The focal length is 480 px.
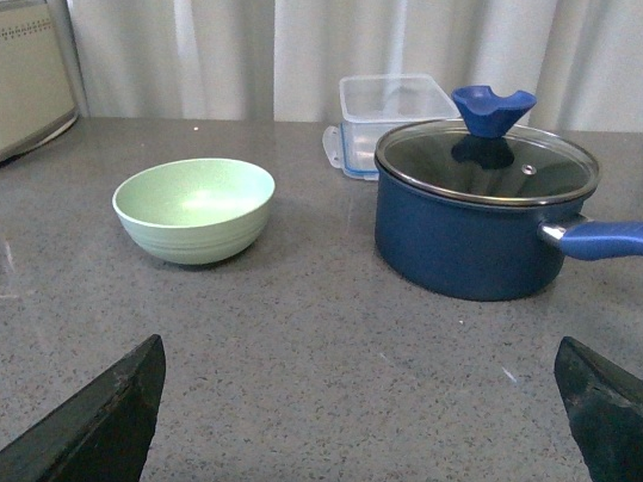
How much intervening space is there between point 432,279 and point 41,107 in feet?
1.935

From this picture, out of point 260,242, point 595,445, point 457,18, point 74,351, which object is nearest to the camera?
point 595,445

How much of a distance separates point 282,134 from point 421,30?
243 millimetres

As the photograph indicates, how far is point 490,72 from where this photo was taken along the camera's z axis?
0.692 meters

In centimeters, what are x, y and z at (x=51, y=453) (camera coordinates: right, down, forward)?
(-3.7, 2.9, 6.4)

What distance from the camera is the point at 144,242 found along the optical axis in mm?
365

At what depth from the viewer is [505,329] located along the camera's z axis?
333mm

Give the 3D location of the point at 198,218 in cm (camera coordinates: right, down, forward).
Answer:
(-11.7, -2.1, 45.2)

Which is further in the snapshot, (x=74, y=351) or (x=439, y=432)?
(x=74, y=351)

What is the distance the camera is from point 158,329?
331mm

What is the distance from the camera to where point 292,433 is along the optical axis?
260 millimetres

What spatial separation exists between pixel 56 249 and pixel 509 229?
37.9cm

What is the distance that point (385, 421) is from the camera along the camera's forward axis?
0.877 feet

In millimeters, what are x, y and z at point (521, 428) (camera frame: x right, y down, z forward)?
(111, 105, 264)

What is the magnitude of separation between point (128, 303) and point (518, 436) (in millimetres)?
278

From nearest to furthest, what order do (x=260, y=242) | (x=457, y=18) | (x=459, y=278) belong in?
(x=459, y=278) < (x=260, y=242) < (x=457, y=18)

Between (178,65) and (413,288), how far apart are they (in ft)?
1.804

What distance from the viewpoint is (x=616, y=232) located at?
11.16 inches

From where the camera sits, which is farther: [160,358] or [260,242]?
[260,242]

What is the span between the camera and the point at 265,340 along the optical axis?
323mm

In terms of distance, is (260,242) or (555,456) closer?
(555,456)

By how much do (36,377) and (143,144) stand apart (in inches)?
16.95

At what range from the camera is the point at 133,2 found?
27.17 inches
